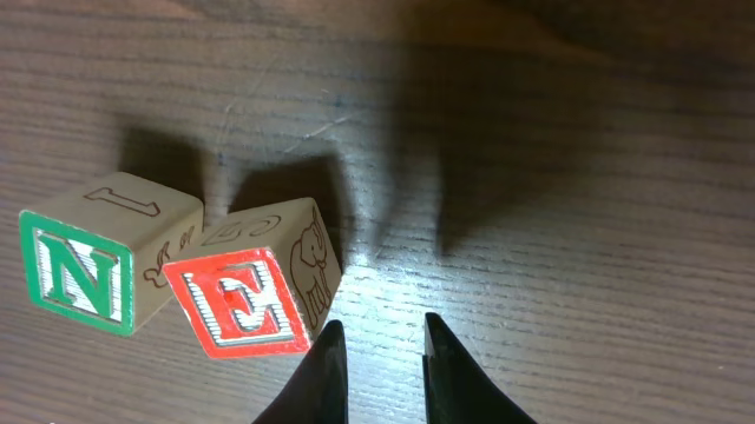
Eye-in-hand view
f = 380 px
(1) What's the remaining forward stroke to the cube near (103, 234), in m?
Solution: 0.007
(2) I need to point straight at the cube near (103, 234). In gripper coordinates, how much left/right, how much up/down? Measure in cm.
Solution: 6.4 to the left; 2.9 up
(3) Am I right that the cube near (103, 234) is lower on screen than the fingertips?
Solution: no
